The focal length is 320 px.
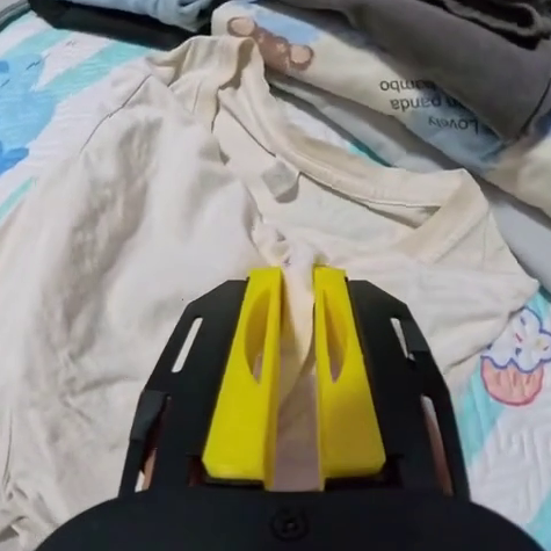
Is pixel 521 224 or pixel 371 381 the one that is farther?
pixel 521 224

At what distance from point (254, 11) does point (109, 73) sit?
0.430 feet

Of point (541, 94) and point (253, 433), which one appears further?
point (541, 94)

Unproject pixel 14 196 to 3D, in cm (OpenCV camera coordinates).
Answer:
(-17.6, -5.2, 17.6)

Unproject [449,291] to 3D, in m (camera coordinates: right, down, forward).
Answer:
(0.086, 0.008, 0.147)

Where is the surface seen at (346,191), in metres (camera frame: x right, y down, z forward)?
(0.042, -0.050, 0.187)

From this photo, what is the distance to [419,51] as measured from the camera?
13.4cm

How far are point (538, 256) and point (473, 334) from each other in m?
0.079

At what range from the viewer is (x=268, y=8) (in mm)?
187

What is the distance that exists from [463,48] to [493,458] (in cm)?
21.6

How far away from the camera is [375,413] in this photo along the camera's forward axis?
67 millimetres

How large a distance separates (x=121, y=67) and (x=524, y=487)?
0.418 m

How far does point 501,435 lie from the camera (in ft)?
0.467

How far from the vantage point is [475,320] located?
0.142 meters

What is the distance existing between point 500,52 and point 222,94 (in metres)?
0.174

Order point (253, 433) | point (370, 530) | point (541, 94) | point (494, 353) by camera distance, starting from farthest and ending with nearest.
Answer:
point (494, 353) > point (541, 94) > point (253, 433) > point (370, 530)

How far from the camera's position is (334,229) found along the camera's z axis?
0.183 m

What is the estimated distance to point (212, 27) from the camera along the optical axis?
0.204 m

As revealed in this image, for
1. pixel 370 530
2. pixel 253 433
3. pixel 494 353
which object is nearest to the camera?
pixel 370 530

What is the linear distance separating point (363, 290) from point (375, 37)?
0.490 feet

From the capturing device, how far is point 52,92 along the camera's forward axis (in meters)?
0.217

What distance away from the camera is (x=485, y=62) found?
4.53 inches

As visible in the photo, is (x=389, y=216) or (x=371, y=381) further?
(x=389, y=216)
